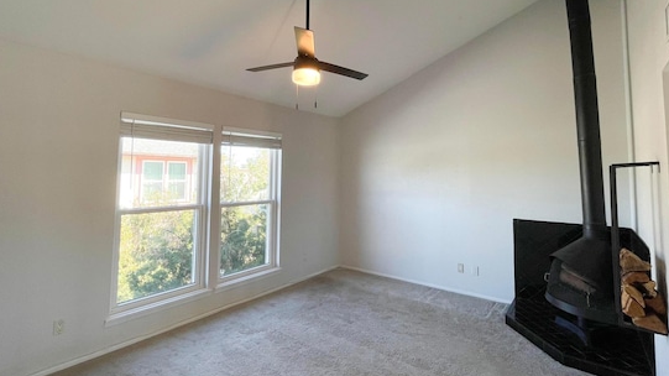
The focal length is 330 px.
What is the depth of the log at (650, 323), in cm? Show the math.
Edge pixels: (632, 320), (668, 331)
Real size ~ 22.1 cm
Size in pixels = sqrt((668 - 632)**2 + (331 - 320)**2) = 38 px
Depth = focal length * real size / size in pixels = 330 * 22.1 / 38 = 191.9 cm
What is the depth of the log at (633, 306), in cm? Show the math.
Edge pixels: (620, 298), (645, 315)
Real size ~ 18.2 cm
Size in pixels = sqrt((645 - 620)**2 + (315 - 298)**2) = 30 px
Depth = focal length * real size / size in pixels = 330 * 18.2 / 30 = 200.2 cm
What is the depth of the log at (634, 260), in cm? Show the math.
Edge pixels: (619, 264), (650, 264)
Real size ~ 20.5 cm
Size in pixels = 650 - 619 = 31 px
Depth = focal length * real size / size in pixels = 330 * 20.5 / 31 = 218.2 cm
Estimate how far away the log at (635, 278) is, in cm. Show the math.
Edge pixels: (621, 279), (650, 276)
Real size ~ 18.8 cm
Size in pixels = sqrt((650 - 621)**2 + (279 - 276)**2) = 29 px
Depth = focal length * real size / size in pixels = 330 * 18.8 / 29 = 213.9 cm
